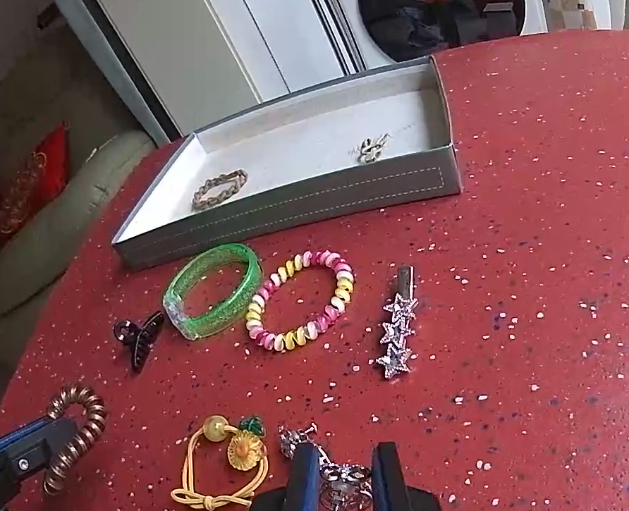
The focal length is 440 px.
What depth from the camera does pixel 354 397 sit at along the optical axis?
19.0cm

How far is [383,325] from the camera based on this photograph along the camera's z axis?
0.20 metres

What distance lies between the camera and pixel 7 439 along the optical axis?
0.17m

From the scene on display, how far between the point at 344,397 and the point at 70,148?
5.205 ft

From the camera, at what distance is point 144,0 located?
91.6 centimetres

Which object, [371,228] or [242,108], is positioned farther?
[242,108]

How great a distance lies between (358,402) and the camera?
0.19 metres

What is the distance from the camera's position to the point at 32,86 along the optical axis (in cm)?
137.9

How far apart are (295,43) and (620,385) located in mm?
1377

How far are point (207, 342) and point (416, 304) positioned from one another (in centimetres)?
13.1

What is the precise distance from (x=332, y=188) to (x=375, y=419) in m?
0.16

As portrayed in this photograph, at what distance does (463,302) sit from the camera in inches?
8.09

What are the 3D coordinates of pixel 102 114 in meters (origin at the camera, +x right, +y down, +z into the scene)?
(-0.734, -0.527, 1.344)

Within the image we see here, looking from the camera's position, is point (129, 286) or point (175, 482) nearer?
point (175, 482)

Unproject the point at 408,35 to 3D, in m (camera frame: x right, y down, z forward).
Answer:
(0.268, -0.688, 1.188)

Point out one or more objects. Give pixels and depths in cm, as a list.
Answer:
- small silver pendant (343, 488): 11.7 cm
- star hair clip (398, 333): 19.8 cm

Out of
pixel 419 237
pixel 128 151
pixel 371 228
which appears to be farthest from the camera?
pixel 128 151

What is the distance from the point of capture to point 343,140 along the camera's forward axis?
1.265ft
